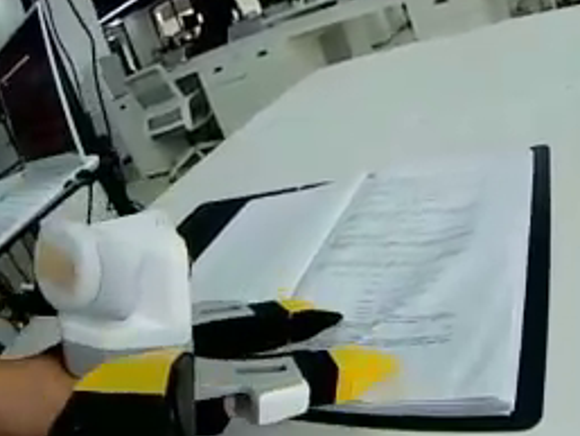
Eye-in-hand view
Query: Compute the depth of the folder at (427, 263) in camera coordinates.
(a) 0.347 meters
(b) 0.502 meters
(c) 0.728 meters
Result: a
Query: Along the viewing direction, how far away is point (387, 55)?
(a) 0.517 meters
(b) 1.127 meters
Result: b
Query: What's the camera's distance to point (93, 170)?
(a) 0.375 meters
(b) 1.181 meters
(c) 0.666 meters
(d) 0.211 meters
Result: c
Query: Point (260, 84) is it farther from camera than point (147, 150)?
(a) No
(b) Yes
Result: a
